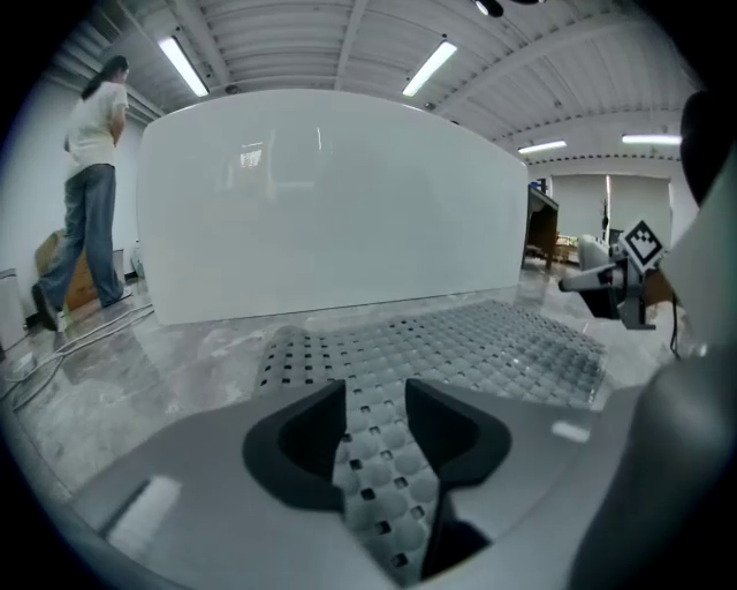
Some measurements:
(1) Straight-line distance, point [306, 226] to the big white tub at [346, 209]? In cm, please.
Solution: about 10 centimetres
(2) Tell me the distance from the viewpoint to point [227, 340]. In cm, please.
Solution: about 26 centimetres
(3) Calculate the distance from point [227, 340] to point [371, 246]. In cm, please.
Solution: about 37 centimetres
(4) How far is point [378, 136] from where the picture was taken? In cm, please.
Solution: about 33 centimetres
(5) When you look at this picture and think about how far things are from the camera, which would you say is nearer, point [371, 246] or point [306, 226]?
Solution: point [306, 226]
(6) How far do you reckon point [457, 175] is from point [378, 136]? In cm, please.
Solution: about 25 centimetres
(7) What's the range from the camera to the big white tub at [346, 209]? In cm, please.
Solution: about 37 centimetres
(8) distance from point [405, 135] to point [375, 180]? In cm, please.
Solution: about 16 centimetres
